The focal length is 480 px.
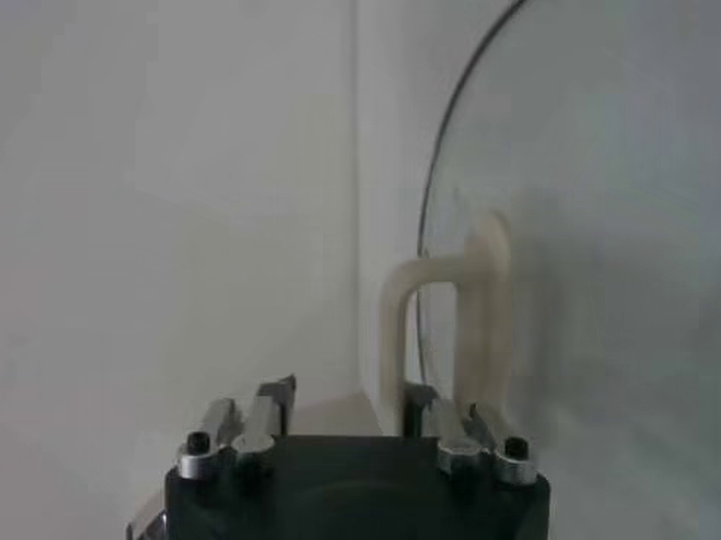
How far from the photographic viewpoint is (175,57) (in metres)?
0.457

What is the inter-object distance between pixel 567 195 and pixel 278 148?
375 millimetres

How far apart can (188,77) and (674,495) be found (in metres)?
0.485

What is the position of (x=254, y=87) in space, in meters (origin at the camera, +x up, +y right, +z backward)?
(0.184, -0.107, -0.479)

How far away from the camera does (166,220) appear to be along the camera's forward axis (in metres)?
0.500

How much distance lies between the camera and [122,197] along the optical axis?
1.590ft

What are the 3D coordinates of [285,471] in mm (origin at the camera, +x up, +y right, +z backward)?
(-62, -23, -147)

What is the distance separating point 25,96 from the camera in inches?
17.26

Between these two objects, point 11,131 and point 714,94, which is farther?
point 11,131

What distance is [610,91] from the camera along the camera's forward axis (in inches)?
6.08

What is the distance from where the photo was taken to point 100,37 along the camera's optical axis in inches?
17.26

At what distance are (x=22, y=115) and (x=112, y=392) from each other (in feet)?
1.029

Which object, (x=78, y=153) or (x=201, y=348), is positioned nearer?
(x=78, y=153)

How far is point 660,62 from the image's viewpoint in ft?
0.448

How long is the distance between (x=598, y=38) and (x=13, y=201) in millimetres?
525

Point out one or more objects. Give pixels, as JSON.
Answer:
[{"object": "handle", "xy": [483, 332]}]

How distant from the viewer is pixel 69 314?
50.8 cm

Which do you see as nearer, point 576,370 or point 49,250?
point 576,370
